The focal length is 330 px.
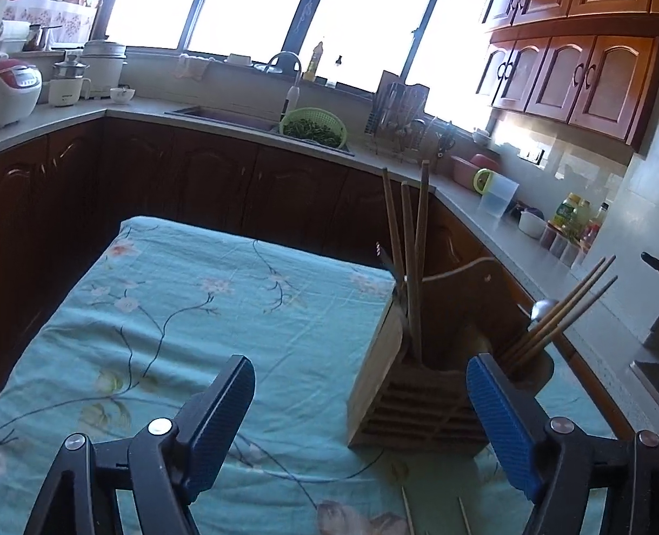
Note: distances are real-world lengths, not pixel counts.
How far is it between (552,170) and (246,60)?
1663 mm

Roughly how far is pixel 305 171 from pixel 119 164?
2.621 feet

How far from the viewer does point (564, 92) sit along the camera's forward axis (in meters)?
0.937

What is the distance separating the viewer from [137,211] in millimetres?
1266

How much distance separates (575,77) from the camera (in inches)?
33.72

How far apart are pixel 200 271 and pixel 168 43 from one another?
6.199ft

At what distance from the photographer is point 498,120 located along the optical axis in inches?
70.34

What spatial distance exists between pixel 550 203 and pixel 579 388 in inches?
46.11

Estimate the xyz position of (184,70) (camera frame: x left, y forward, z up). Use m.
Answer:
(0.811, 1.470, 1.064)

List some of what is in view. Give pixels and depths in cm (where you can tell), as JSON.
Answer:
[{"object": "teal floral tablecloth", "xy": [194, 311], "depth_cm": 36.8}, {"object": "green colander", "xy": [314, 128], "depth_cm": 142.8}, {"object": "rice cooker", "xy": [2, 95]}, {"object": "wooden utensil holder", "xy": [410, 403], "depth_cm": 24.3}]

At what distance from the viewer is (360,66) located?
1.609m

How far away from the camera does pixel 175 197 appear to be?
49.37 inches

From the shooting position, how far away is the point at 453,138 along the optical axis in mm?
1569

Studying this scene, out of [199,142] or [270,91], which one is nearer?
[199,142]

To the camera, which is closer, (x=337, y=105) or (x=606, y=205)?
(x=606, y=205)

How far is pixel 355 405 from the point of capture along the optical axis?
0.289 m

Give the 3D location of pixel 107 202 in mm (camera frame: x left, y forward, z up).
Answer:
(990, 1226, 288)
